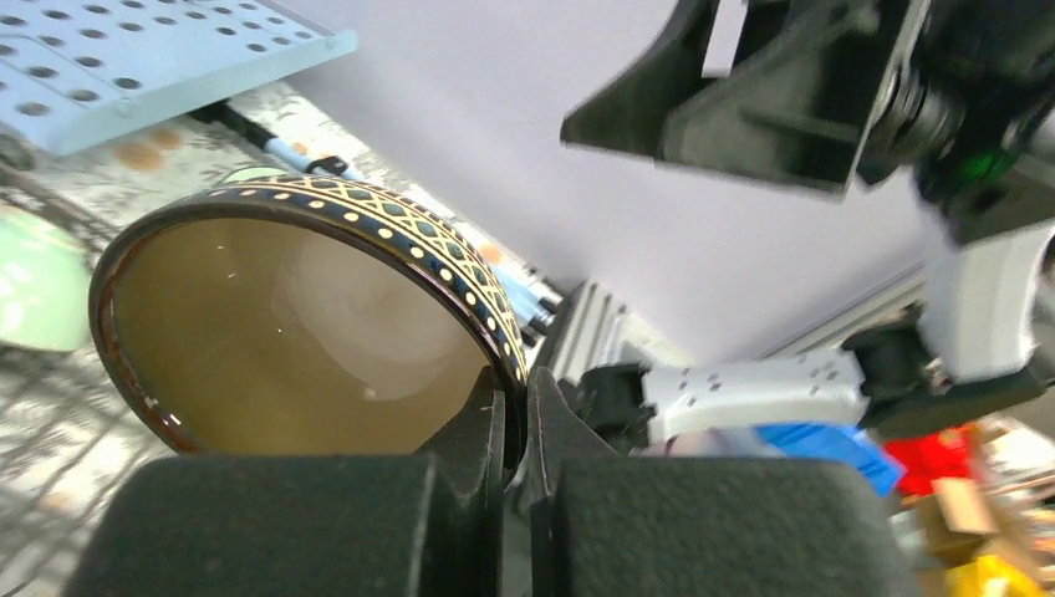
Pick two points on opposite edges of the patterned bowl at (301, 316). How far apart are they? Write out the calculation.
True size ≈ 10.5 cm
Edge pixels: (92, 308), (515, 323)
Size in the image = √((515 - 92)² + (323 - 308)²) = 423 px
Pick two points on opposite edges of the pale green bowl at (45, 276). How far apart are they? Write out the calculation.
True size ≈ 8.8 cm
Edge pixels: (45, 220), (45, 350)
Size in the image = 350 - 220 = 130 px
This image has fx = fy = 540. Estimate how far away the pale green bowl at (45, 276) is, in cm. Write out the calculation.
Distance = focal length × true size / size in the image = 540 × 8.8 / 130 = 36.6 cm
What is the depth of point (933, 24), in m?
0.251
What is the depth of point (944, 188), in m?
0.299
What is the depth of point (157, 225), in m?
0.113
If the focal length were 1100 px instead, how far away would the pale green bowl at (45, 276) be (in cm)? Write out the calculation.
Distance = focal length × true size / size in the image = 1100 × 8.8 / 130 = 74.5 cm
